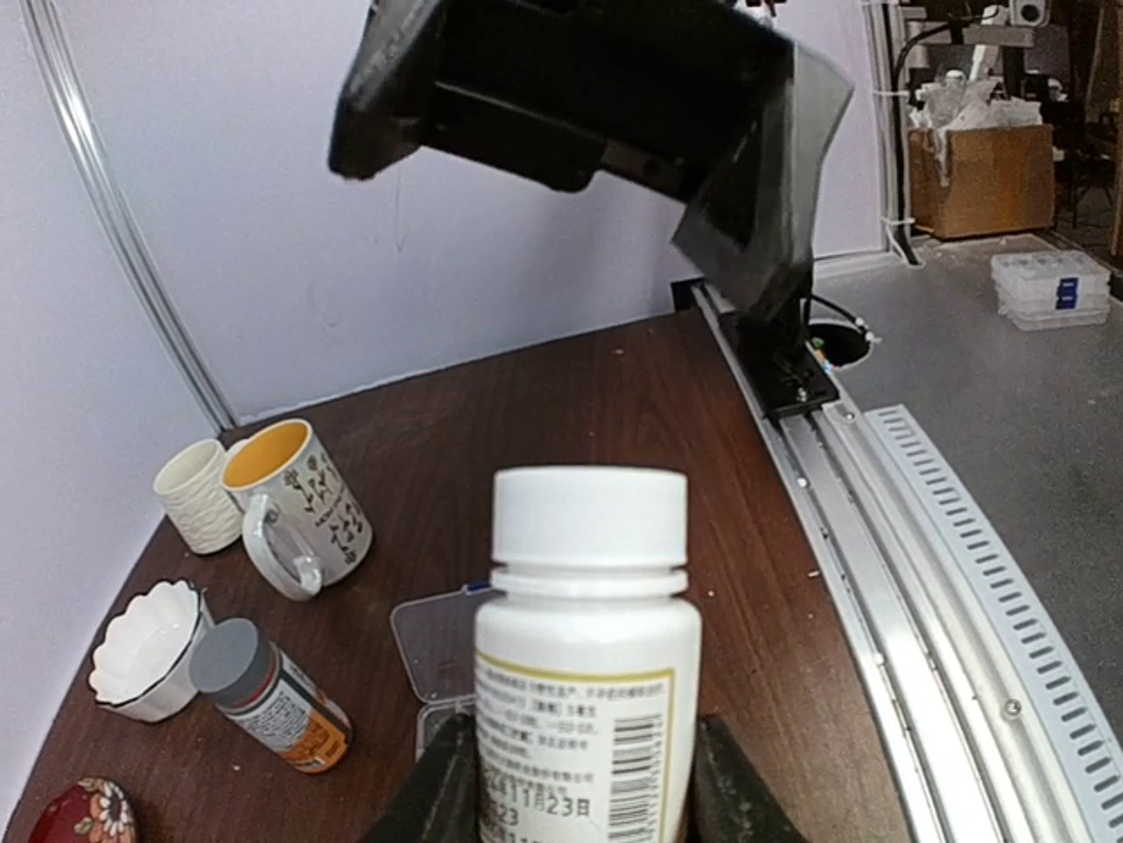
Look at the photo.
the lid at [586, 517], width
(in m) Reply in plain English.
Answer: The width of the lid at [586, 517] is 0.013 meters.
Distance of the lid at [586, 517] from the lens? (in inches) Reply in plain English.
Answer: The distance from the camera to the lid at [586, 517] is 2.9 inches.
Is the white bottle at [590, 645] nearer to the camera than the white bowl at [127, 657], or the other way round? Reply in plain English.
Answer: The nearer to the camera, of the white bowl at [127, 657] and the white bottle at [590, 645], is the white bottle.
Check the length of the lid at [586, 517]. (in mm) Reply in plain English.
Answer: Measured along its longest side, the lid at [586, 517] is about 26 millimeters.
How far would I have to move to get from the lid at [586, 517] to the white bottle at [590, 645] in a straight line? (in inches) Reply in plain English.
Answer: Going straight from the lid at [586, 517] to the white bottle at [590, 645] covers 0.6 inches.
